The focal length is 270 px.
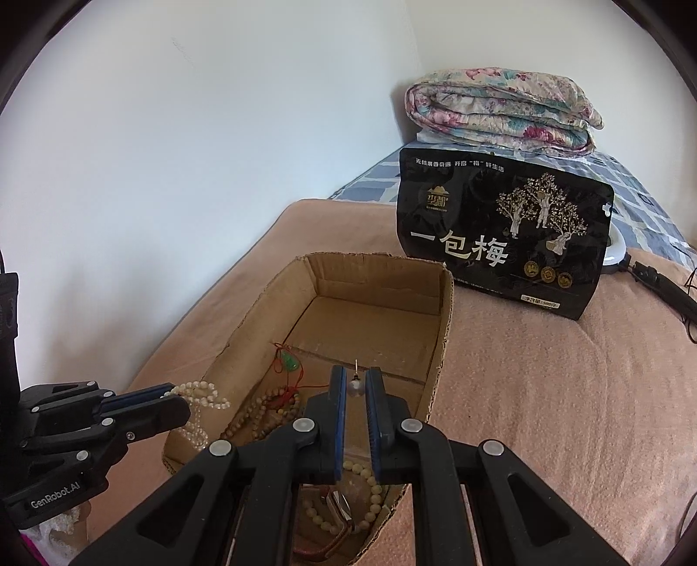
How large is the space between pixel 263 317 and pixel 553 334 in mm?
297

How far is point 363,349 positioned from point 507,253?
0.177 metres

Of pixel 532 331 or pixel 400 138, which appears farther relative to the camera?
pixel 400 138

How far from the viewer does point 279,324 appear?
0.906 feet

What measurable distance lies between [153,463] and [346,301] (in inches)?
11.90

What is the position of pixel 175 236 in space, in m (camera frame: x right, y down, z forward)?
(-0.270, -0.102, 0.341)

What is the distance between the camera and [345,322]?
0.938 feet

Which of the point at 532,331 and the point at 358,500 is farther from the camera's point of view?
the point at 532,331

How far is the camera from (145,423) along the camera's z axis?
0.093 metres

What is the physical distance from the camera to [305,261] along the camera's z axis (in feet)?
0.966

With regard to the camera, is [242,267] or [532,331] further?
[242,267]

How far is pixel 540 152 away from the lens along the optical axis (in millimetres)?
651

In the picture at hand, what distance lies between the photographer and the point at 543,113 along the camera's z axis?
21.24 inches

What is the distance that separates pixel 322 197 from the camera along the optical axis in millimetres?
610

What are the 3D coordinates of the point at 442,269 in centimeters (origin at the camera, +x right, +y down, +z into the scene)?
(8.2, -3.0, 23.0)

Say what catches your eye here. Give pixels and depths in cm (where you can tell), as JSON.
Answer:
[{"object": "small pearl earring", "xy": [355, 385]}, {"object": "watch", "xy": [340, 503], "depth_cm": 13.9}, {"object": "black snack bag", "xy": [501, 235], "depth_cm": 23.5}, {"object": "folded floral quilt", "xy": [501, 109], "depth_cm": 62.4}, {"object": "open cardboard box", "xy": [444, 331], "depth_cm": 18.3}, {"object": "pearl necklace", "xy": [198, 396]}]

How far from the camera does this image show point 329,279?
0.304m

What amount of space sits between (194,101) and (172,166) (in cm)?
11.7
